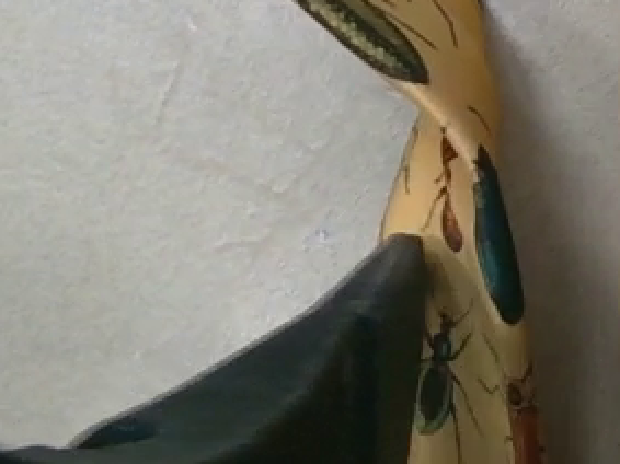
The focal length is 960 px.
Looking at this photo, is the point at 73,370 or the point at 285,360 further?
the point at 73,370

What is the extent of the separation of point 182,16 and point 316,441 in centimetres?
10.6

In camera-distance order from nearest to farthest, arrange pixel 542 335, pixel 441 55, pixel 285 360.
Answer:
pixel 285 360, pixel 441 55, pixel 542 335

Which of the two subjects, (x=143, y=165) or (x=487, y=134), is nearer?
(x=487, y=134)

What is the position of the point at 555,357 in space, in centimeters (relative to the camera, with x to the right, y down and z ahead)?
(4.1, 2.1, 15.7)

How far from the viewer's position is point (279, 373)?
94 mm

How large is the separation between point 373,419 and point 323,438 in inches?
0.63

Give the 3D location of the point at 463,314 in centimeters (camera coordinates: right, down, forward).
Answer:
(2.3, 1.2, 14.3)

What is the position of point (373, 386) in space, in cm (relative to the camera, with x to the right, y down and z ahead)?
(0.7, 1.5, 9.7)

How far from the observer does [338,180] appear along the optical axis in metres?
0.164

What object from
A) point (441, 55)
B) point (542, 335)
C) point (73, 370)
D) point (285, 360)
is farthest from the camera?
point (73, 370)

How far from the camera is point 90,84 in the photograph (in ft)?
0.575

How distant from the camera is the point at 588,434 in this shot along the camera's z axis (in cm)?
15.7

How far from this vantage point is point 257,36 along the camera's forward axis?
0.165 m

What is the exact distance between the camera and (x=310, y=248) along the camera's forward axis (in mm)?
167

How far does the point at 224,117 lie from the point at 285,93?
0.011 meters

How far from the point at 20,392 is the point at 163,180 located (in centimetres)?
4.7

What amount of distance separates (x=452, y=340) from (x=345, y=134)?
0.132 feet

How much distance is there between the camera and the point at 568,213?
0.500 ft

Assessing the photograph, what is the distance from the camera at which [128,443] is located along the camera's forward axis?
0.253ft

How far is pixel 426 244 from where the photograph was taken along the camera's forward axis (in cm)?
14.7

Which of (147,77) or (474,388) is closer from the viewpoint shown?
(474,388)

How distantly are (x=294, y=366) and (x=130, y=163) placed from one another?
88 mm
